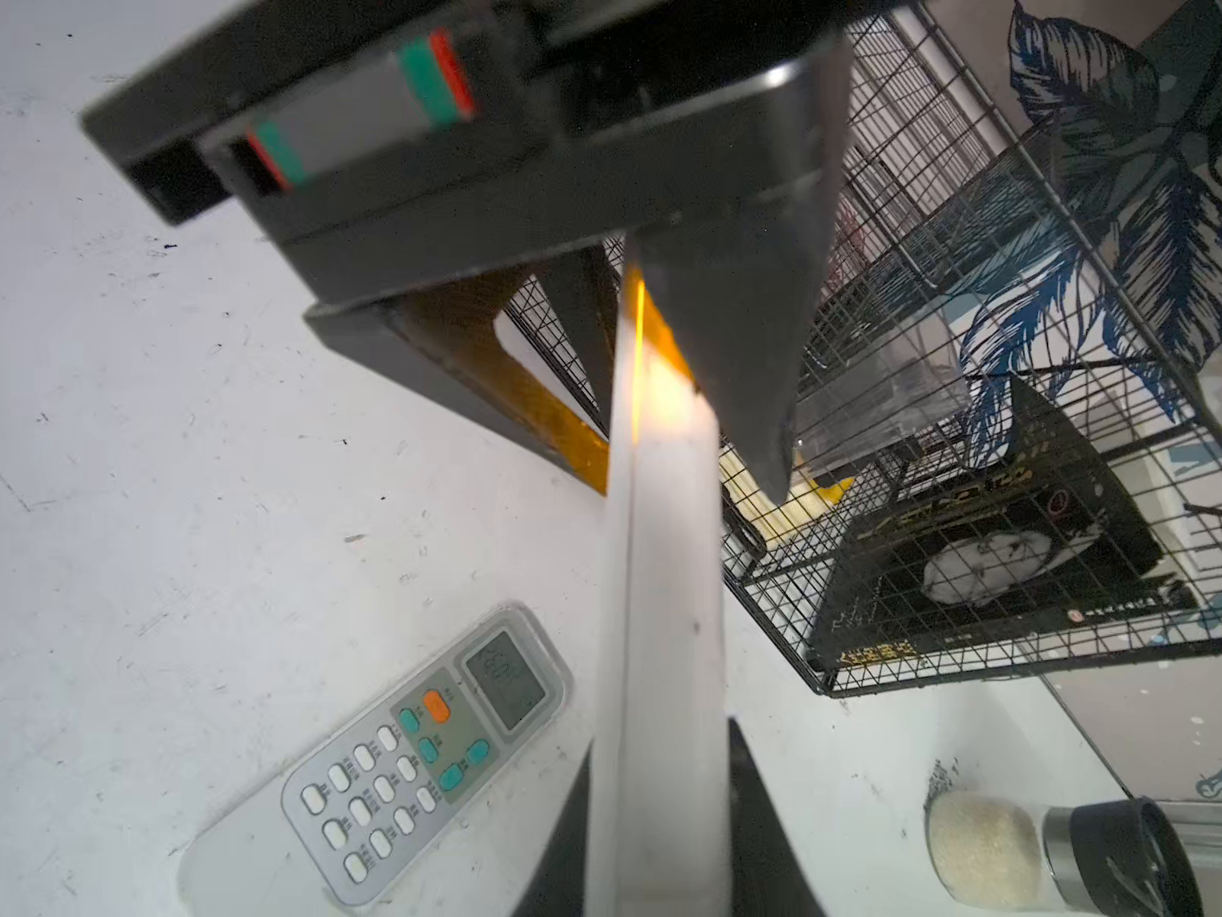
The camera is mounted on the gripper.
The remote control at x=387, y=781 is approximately 5 cm in width.
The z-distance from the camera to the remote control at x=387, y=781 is 20 cm.
